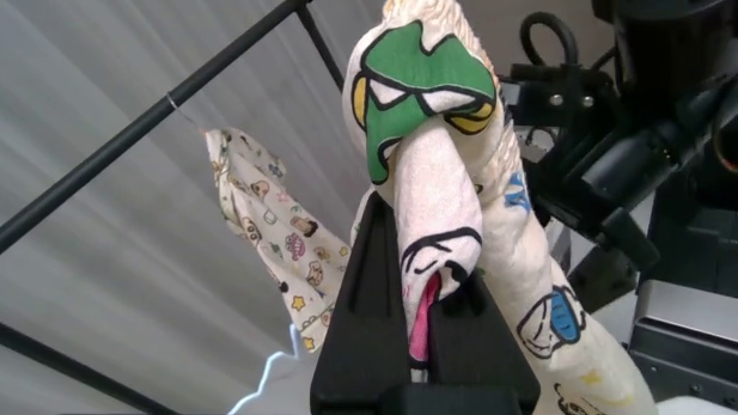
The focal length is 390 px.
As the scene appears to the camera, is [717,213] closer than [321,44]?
Yes

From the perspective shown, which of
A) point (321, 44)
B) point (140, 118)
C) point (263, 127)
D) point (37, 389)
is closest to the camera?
point (140, 118)

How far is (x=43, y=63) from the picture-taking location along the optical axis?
0.896m

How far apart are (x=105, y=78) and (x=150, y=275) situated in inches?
22.54

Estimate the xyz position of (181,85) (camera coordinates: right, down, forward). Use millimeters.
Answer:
(-312, -203, 638)

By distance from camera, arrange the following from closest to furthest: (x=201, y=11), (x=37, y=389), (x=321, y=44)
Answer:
(x=321, y=44)
(x=37, y=389)
(x=201, y=11)

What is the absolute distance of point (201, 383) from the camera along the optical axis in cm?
133.3

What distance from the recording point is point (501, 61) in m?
1.741

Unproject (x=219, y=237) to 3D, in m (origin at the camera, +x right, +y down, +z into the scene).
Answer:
(-0.508, 0.102, 1.312)

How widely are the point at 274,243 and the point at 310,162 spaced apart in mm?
926

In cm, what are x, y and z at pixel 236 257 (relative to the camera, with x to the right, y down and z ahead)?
(-47.1, 17.9, 137.2)

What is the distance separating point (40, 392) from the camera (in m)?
0.984

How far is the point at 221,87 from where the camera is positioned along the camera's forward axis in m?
1.216

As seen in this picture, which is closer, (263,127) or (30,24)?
(30,24)

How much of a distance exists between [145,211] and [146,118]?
63.1 cm

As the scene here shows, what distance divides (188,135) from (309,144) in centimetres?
46.8

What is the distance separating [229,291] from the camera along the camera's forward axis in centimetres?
136.6

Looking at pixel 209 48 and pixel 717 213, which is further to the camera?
pixel 209 48

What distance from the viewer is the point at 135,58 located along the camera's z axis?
3.380ft

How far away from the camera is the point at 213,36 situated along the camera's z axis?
1179 millimetres

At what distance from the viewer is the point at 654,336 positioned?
416 mm

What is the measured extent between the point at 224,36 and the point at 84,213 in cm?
65.9

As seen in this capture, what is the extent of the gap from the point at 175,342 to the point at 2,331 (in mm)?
856
